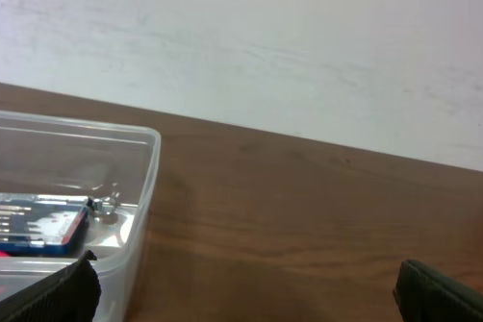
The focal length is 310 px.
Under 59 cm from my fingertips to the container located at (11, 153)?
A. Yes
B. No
A. Yes
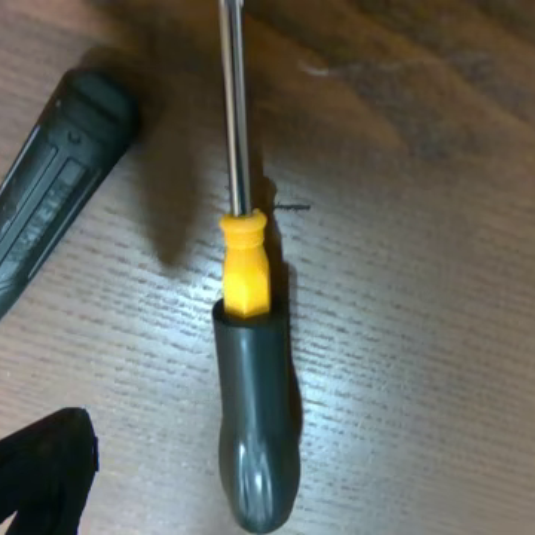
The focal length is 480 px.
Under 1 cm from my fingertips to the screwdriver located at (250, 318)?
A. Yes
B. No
B. No
